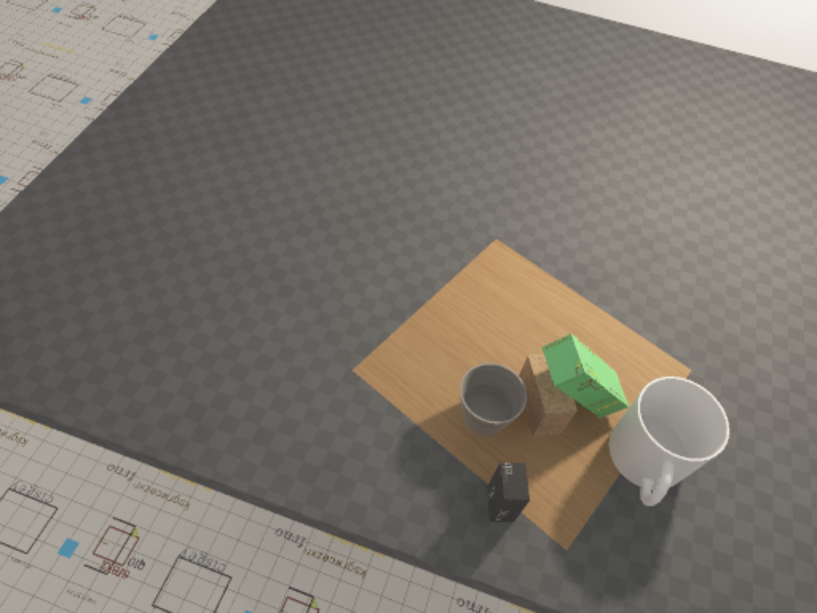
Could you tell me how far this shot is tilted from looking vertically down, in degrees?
35
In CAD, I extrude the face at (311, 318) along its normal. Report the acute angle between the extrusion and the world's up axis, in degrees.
0
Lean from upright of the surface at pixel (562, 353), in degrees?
49
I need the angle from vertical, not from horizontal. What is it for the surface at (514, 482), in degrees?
90
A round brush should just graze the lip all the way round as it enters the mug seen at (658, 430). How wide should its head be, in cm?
8
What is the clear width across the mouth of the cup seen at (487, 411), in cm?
7
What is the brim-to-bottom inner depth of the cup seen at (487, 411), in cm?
5
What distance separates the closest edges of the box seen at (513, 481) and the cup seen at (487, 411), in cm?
5
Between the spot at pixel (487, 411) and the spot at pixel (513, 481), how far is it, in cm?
12
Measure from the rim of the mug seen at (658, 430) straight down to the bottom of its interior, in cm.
8
